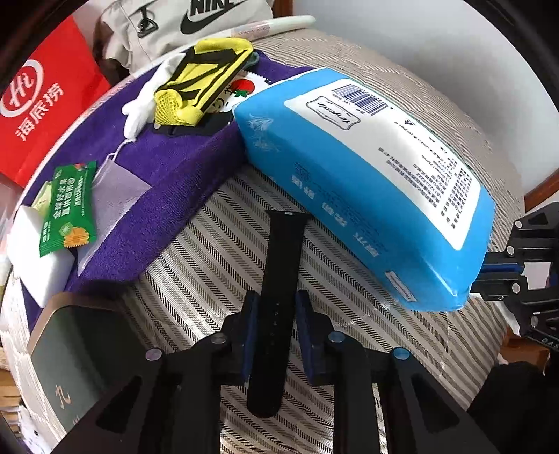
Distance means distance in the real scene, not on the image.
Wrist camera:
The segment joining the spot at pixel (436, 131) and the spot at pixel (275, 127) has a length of 9 inches.
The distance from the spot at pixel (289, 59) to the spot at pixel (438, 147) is 10 inches.
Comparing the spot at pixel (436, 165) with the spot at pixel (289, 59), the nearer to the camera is the spot at pixel (436, 165).
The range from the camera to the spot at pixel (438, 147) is 4 inches.
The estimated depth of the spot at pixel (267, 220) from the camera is 6 inches.
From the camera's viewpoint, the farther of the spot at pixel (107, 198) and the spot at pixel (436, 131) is the spot at pixel (436, 131).
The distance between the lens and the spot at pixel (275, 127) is 4 inches.
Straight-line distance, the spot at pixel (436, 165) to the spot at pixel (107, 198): 9 inches.
